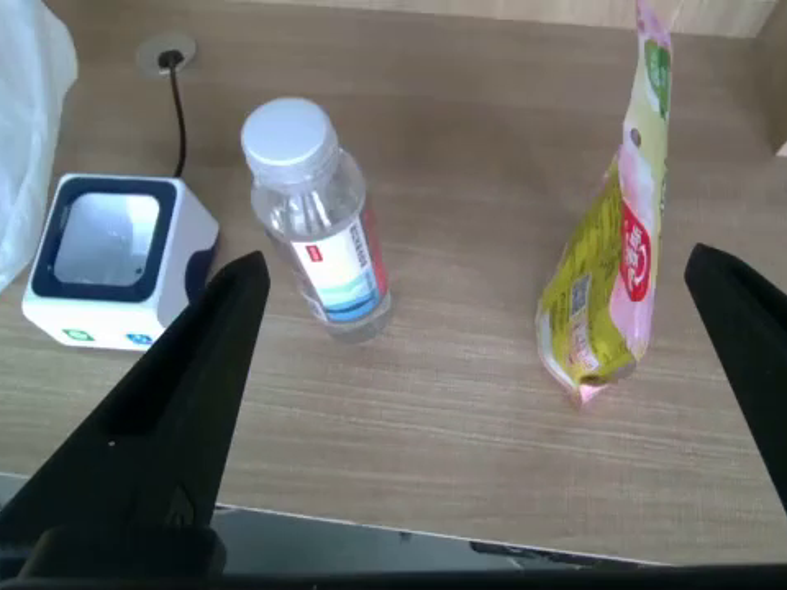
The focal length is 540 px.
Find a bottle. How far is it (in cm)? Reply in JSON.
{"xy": [309, 186], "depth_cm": 23.4}
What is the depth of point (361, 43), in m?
0.52
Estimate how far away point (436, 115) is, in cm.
48.3
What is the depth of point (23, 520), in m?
0.06
